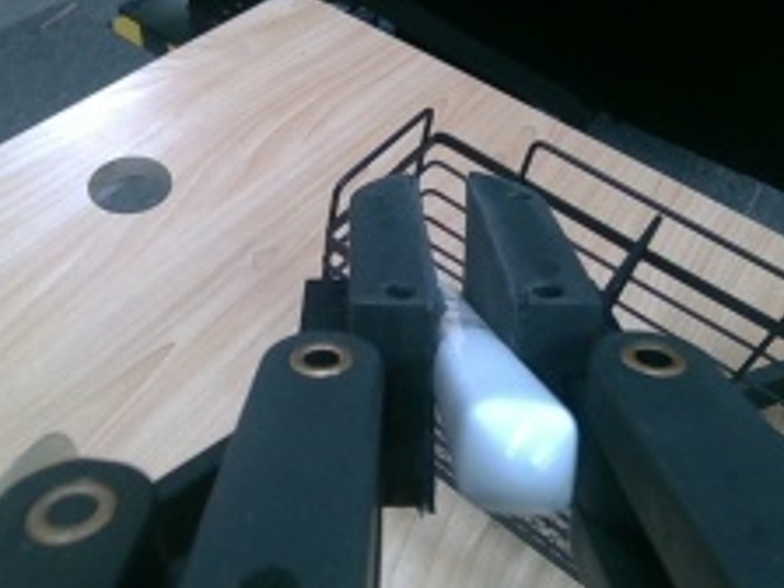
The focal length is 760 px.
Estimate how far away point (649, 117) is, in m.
1.43
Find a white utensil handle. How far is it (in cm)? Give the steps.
Location: (502, 421)
Edges: (435, 400), (558, 400)
Apparent size = 558 − 435 = 123 px
True size ≈ 1.2 cm
Distance from the camera = focal length × true size ÷ apparent size = 760 × 1.2 ÷ 123 = 7.4 cm
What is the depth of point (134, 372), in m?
0.38
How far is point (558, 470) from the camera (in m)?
0.07
